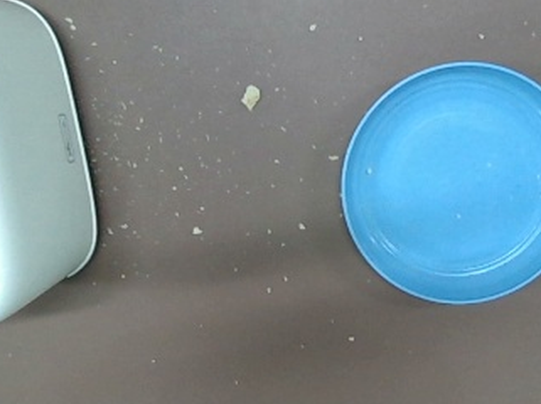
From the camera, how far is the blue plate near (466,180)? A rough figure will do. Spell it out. fifty-four centimetres
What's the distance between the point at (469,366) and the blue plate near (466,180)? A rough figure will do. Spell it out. seventeen centimetres
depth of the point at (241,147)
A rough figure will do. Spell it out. fifty-five centimetres
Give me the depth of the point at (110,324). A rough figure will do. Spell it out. fifty-nine centimetres
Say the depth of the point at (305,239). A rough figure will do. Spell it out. fifty-six centimetres
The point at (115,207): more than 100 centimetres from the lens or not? no
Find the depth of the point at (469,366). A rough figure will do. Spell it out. fifty-seven centimetres
